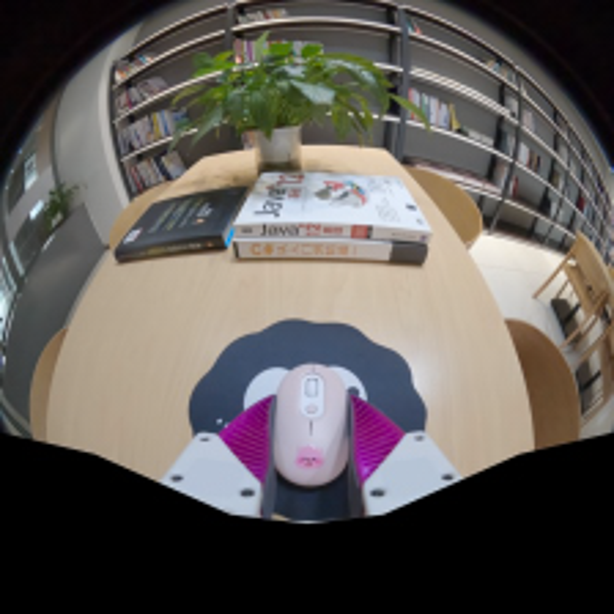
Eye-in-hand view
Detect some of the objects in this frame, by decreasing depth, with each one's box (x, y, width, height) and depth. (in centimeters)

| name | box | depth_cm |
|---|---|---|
| wooden chair | [110, 181, 63, 68] | 56.2 |
| wooden chair | [406, 167, 76, 80] | 54.0 |
| black book | [115, 186, 132, 77] | 34.8 |
| white Java book | [233, 173, 200, 71] | 32.3 |
| black mouse pad | [189, 321, 239, 200] | 20.4 |

